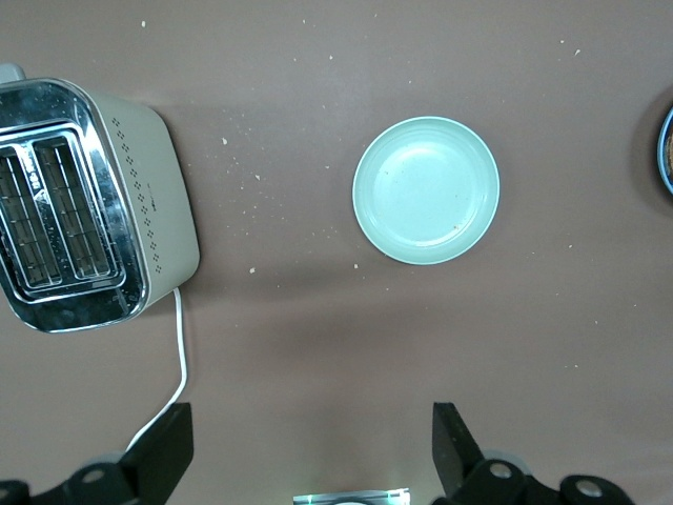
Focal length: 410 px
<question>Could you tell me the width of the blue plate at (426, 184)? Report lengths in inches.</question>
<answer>7.8 inches</answer>
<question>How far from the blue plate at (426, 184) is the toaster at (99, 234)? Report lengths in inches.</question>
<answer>15.8 inches</answer>
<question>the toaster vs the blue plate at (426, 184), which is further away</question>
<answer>The blue plate</answer>
